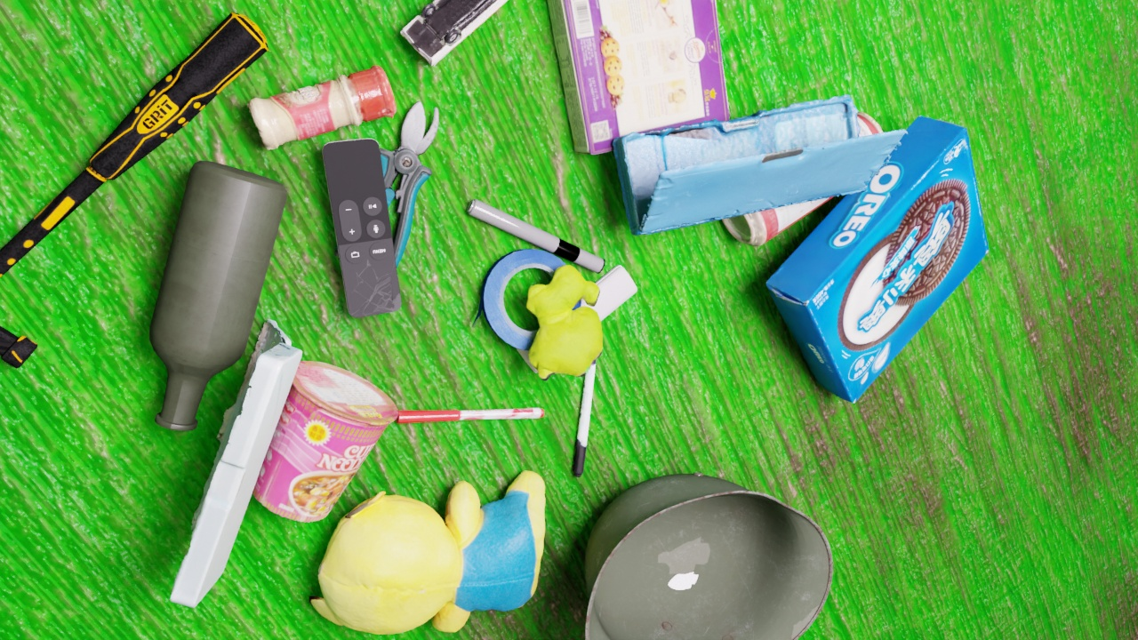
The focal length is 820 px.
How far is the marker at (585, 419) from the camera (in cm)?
80.8
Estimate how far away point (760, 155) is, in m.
0.65
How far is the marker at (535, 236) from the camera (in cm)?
74.8
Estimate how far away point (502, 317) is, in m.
0.74
